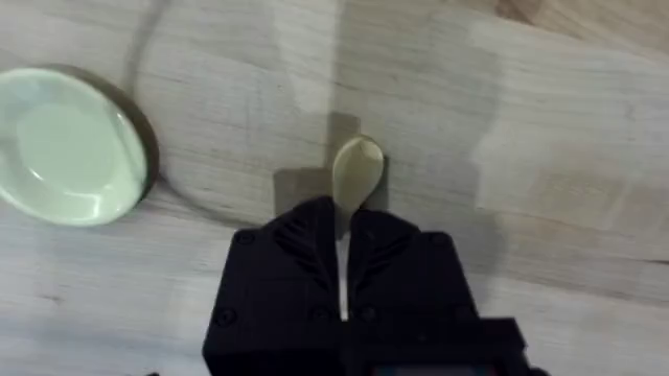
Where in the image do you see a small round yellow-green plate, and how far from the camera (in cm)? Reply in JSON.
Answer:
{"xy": [66, 143], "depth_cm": 18.2}

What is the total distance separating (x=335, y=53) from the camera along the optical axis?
172 millimetres

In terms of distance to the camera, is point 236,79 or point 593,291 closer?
point 236,79

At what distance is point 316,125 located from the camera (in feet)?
0.612

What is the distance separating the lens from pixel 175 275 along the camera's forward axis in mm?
225

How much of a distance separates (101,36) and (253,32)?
0.065 metres

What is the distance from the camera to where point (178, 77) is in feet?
0.571

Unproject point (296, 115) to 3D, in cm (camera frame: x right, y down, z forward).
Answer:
(-2.0, -3.2, 18.4)

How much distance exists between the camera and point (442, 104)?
184mm

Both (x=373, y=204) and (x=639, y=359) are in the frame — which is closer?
(x=373, y=204)

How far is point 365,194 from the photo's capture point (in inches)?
8.19

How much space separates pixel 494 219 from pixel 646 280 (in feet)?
0.383

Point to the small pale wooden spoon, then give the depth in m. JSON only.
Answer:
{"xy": [356, 172], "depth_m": 0.202}

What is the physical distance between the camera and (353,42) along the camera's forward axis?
170 millimetres

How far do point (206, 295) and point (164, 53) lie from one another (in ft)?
0.464

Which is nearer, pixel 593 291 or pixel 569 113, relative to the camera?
pixel 569 113

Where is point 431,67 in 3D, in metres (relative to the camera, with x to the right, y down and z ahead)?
(0.042, -0.053, 0.176)

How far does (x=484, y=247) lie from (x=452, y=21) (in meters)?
0.128

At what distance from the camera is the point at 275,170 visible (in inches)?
7.75
